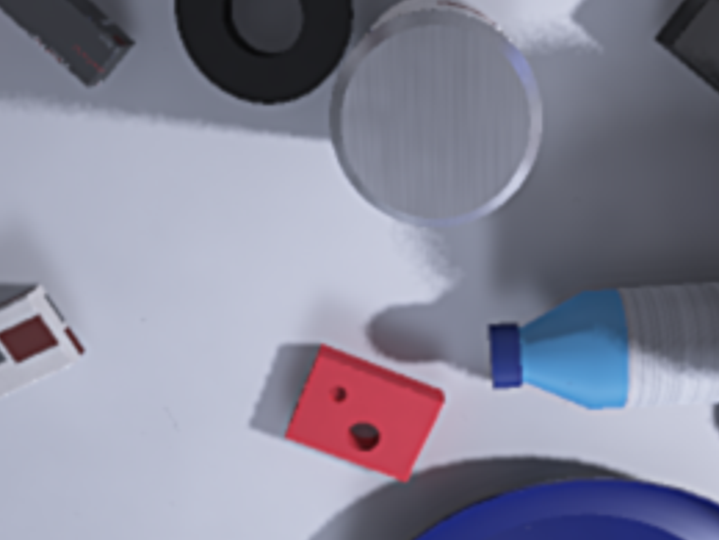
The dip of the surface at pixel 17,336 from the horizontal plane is 0°.
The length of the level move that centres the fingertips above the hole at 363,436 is 15 centimetres.
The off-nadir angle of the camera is 19°.
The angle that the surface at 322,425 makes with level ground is 0°.
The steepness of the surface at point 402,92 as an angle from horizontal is 0°.
